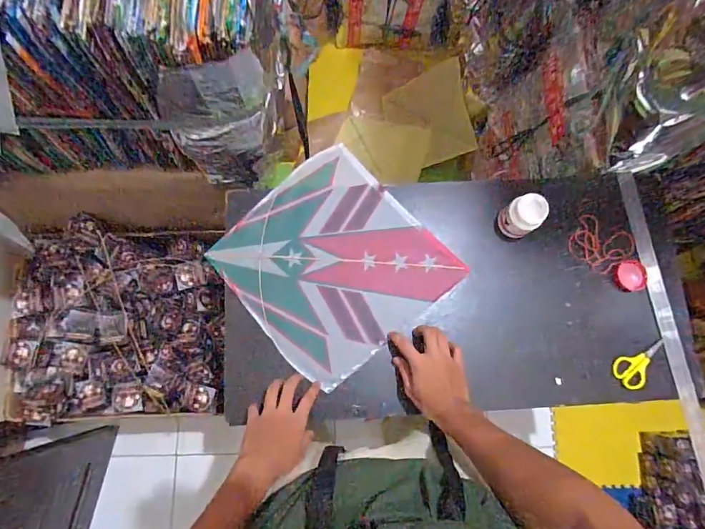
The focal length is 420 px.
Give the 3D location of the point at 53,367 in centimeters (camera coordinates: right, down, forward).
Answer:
(-68.5, 23.5, 97.1)

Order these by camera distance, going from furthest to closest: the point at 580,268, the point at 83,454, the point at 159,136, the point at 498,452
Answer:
the point at 83,454
the point at 580,268
the point at 159,136
the point at 498,452

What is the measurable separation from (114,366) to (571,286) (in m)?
0.939

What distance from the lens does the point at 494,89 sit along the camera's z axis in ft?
3.957

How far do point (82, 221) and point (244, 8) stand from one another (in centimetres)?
72.2

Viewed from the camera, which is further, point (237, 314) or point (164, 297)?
point (164, 297)

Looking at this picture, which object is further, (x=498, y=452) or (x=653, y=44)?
(x=653, y=44)

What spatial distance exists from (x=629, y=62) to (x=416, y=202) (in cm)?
42.2

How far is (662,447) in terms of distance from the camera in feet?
4.139

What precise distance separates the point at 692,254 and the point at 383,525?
147.2cm

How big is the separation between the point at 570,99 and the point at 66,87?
90.2cm

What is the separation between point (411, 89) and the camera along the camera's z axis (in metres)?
1.462

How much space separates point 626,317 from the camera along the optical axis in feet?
2.388

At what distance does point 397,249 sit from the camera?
0.739 m

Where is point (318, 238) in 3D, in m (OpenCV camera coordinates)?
(-0.060, -0.046, 0.744)

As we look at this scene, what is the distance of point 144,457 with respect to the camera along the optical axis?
1.318 metres

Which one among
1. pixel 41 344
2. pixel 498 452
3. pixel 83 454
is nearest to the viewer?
pixel 498 452

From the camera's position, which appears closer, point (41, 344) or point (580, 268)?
point (580, 268)

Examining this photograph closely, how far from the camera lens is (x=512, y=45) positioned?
110.1 cm

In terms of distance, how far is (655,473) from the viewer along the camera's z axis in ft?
4.173

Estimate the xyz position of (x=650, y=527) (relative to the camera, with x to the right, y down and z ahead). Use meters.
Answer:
(0.908, 0.803, 1.293)

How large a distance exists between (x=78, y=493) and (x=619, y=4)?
5.775ft

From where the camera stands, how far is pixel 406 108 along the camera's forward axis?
1.491m
